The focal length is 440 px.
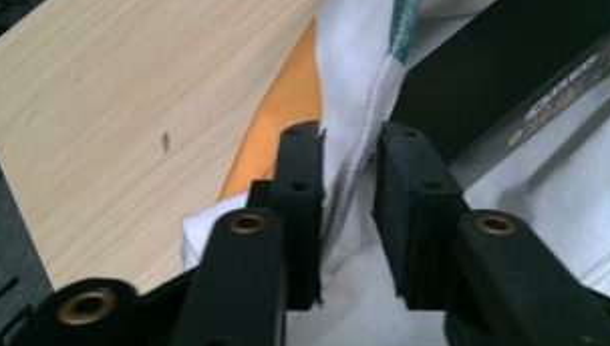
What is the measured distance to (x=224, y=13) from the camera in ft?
1.077

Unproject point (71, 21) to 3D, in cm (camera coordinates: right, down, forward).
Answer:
(-20.0, -13.1, 37.6)

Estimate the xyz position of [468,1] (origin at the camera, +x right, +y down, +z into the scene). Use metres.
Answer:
(0.095, -0.101, 0.248)

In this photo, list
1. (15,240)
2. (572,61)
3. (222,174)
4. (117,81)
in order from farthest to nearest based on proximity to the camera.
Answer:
(15,240), (117,81), (222,174), (572,61)

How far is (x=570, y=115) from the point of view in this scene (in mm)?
221

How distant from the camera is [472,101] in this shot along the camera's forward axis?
0.184 metres

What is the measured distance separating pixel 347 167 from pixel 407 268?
26 millimetres

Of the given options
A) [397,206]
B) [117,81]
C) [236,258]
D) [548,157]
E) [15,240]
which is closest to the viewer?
[236,258]

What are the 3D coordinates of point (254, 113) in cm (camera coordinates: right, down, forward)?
(-3.0, -3.6, 26.7)

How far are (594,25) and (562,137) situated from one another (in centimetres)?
6.0

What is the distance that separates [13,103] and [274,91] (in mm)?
239

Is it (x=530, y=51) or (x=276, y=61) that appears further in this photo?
(x=276, y=61)

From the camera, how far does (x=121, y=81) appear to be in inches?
13.08

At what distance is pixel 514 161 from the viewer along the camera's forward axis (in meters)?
0.223

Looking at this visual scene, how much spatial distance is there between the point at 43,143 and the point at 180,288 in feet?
1.038

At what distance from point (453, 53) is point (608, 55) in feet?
0.246

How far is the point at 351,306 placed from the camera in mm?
197

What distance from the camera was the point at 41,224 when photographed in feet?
1.004

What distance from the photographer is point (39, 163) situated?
1.070 ft

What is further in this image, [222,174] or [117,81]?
[117,81]

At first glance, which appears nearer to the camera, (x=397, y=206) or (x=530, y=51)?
(x=397, y=206)

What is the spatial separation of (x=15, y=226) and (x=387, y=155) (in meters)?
1.313

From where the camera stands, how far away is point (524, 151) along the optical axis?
22.4cm
